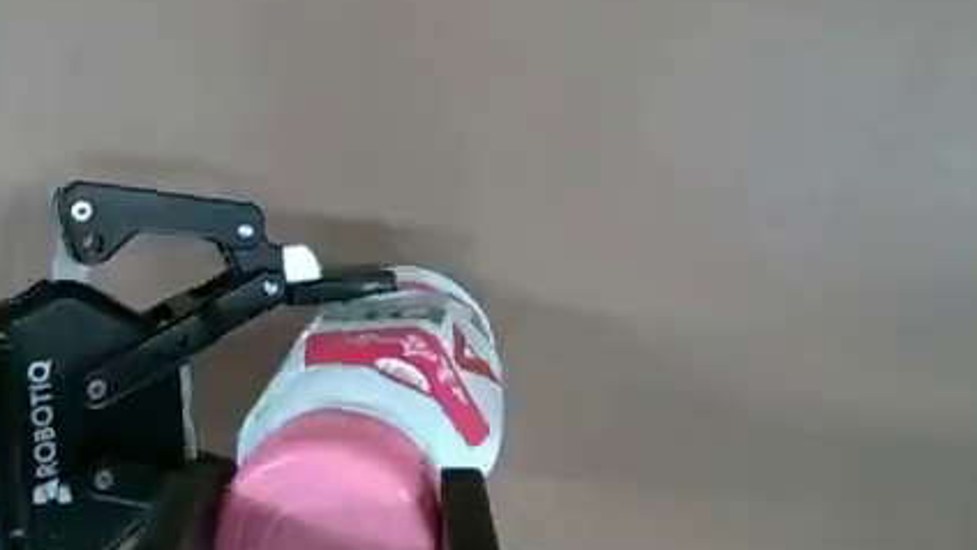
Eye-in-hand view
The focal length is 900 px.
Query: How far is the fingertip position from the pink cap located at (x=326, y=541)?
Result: roughly 1.9 cm
